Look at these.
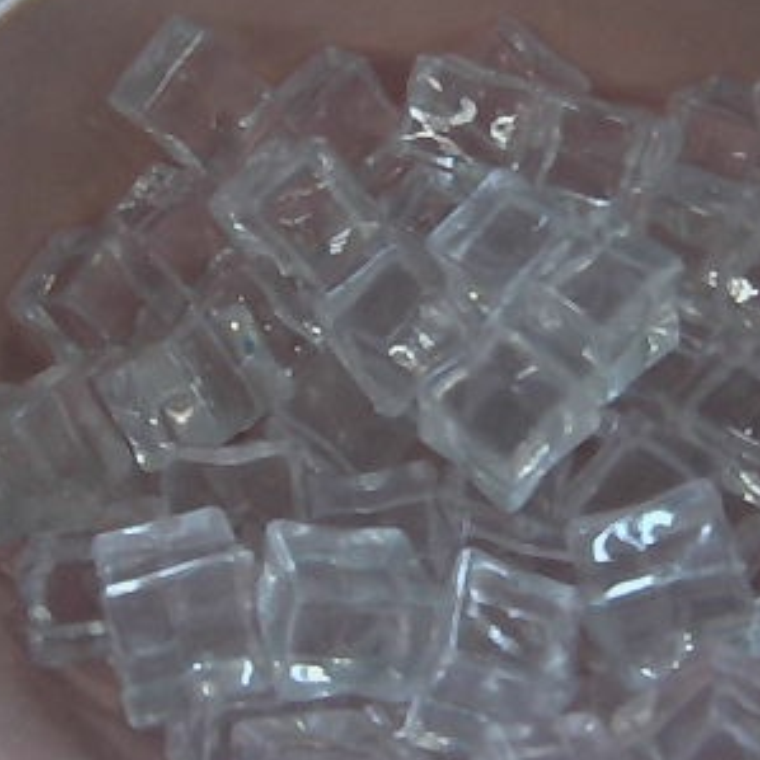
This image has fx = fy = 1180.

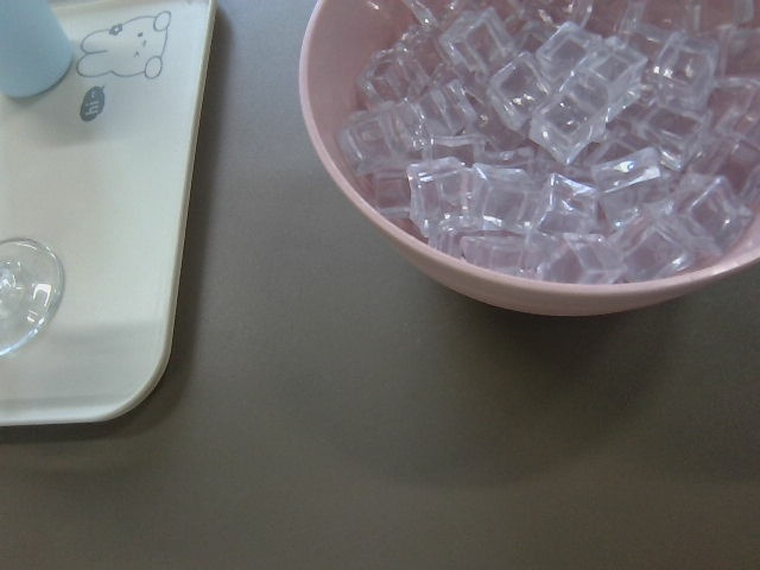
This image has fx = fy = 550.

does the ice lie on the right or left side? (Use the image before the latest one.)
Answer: right
